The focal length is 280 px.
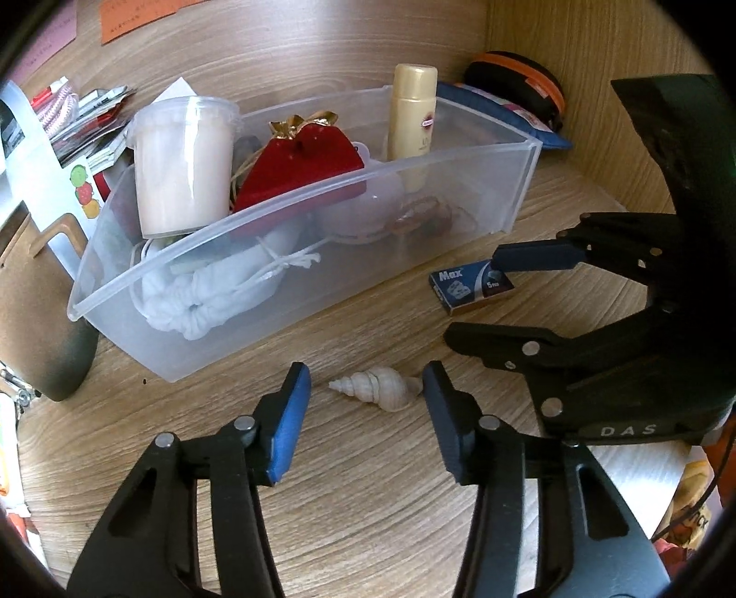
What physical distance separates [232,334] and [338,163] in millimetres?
99

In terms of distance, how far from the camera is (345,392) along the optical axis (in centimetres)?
11.7

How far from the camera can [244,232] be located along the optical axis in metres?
0.088

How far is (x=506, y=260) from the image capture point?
0.528ft

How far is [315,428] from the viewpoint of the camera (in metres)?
0.114

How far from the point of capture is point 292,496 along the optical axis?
0.309 feet

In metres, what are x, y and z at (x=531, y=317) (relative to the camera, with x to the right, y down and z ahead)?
(0.096, 0.011, 0.148)

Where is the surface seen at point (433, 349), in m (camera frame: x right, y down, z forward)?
(0.032, 0.025, 0.138)

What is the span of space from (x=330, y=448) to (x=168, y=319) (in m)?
0.086

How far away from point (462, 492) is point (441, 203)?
137mm

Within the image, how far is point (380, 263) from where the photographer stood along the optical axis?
0.150 m

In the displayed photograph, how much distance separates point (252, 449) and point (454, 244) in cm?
16.1

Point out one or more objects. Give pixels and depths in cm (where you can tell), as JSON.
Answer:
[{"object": "clear plastic bin", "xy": [323, 186]}, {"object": "red pouch", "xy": [303, 161], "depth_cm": 13.8}, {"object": "dark cup", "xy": [36, 303]}, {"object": "white tub", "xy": [183, 161], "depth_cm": 9.9}, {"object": "white spiral seashell", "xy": [381, 388], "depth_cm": 11.6}]

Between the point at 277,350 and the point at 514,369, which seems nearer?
the point at 514,369

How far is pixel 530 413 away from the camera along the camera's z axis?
0.374 feet

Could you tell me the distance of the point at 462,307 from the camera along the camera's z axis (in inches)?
5.80

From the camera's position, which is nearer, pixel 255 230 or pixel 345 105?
pixel 255 230

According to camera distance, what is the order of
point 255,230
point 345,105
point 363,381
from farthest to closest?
point 345,105 > point 363,381 > point 255,230
